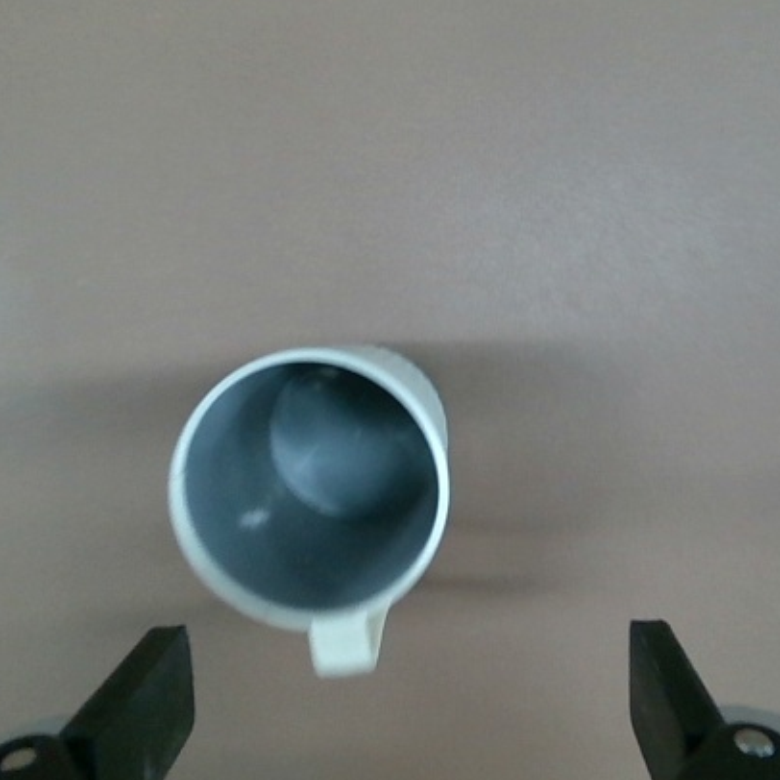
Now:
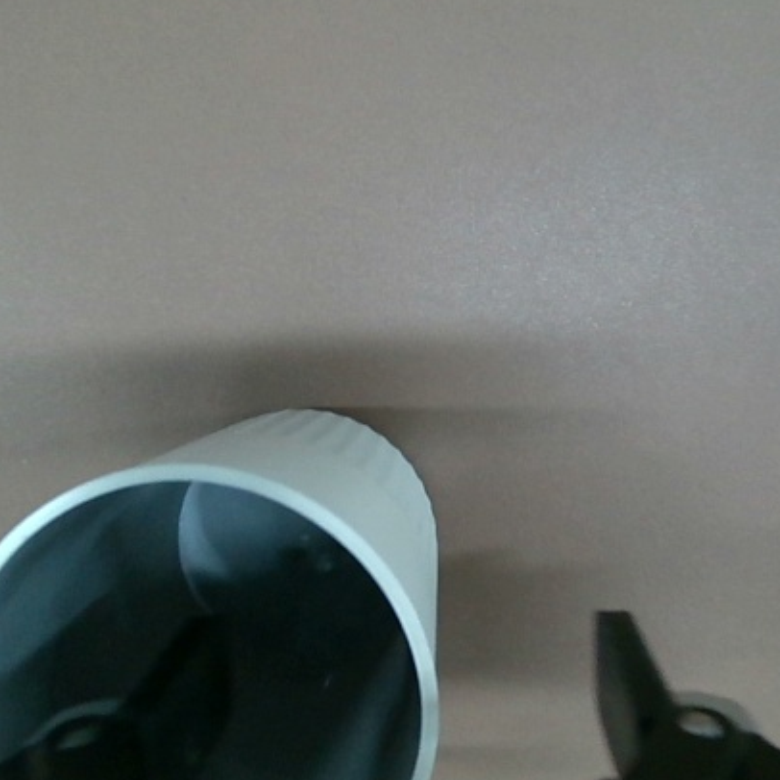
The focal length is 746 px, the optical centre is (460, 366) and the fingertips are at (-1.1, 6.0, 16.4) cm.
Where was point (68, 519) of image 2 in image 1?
[246, 381]
